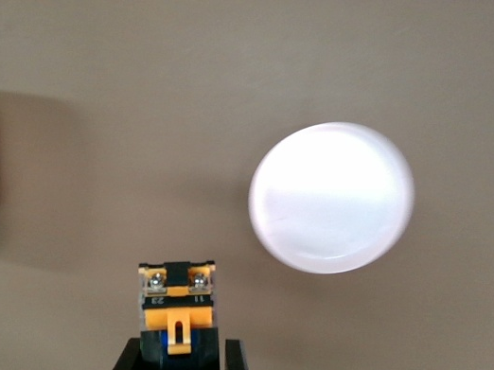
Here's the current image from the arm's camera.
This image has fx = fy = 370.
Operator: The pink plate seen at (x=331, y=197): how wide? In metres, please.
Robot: 0.199 m.
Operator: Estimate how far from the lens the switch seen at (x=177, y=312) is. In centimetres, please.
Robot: 13.3 cm.
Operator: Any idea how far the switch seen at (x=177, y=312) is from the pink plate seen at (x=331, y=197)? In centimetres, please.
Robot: 36.2 cm.
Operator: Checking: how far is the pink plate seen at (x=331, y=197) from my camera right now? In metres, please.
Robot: 0.450 m.
